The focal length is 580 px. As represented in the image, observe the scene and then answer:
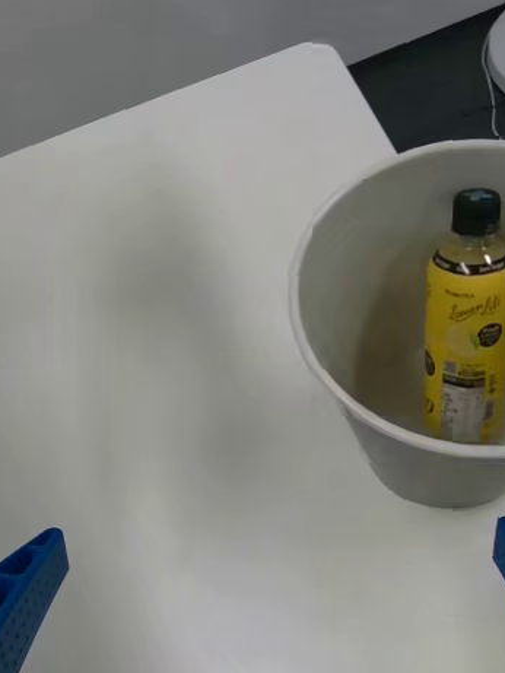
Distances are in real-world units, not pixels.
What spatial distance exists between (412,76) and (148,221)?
1473mm

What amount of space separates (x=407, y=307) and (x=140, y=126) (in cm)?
51.9

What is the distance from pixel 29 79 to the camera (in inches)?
65.26

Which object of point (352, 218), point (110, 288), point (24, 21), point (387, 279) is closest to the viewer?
point (352, 218)

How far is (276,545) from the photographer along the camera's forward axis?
0.495m

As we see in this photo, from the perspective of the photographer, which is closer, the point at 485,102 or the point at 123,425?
the point at 123,425

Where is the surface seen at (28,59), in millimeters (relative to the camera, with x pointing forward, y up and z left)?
(1614, 744, 601)

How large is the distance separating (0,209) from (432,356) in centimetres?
62.6

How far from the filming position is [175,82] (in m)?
1.800

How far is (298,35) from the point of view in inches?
71.11

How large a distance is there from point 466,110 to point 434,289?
61.48 inches

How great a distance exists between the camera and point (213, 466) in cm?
54.6

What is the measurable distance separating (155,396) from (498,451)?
399 mm

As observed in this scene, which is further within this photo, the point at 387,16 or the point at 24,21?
the point at 387,16

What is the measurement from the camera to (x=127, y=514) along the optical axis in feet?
1.767

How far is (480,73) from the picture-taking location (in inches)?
70.91

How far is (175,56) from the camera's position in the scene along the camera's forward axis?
173.3 cm

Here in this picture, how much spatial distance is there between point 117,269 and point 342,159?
30.1cm

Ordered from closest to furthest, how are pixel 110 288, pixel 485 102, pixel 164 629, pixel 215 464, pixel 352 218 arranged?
pixel 352 218 → pixel 164 629 → pixel 215 464 → pixel 110 288 → pixel 485 102

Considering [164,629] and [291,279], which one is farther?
[164,629]

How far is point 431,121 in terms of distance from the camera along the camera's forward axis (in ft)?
5.699

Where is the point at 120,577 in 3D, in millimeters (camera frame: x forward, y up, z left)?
(509, -217, 119)

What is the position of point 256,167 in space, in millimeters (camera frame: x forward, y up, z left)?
(734, 211, -5)
